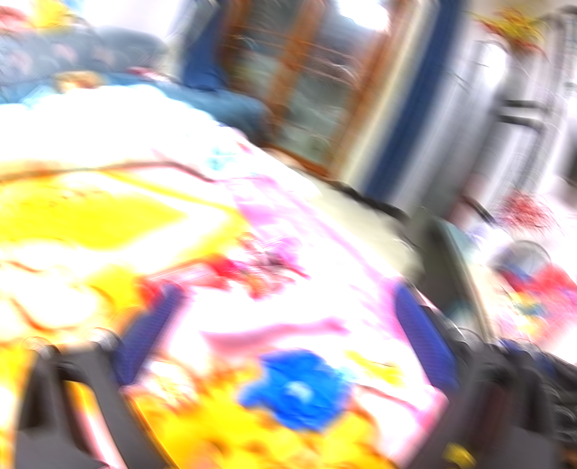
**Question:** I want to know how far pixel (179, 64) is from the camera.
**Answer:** About 180.6 centimetres.

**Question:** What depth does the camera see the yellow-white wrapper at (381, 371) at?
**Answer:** About 19.5 centimetres.

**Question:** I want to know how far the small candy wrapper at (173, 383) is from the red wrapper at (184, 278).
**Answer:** About 9.4 centimetres.

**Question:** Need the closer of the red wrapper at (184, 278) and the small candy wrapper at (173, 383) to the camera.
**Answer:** The small candy wrapper.

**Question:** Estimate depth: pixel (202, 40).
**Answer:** About 184.1 centimetres.

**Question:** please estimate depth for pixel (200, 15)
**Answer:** About 158.3 centimetres.

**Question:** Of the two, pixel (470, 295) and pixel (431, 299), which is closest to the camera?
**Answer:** Pixel (470, 295).

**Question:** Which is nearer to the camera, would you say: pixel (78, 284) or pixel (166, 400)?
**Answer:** Pixel (166, 400).

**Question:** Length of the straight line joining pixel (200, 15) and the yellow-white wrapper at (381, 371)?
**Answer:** About 269.6 centimetres.

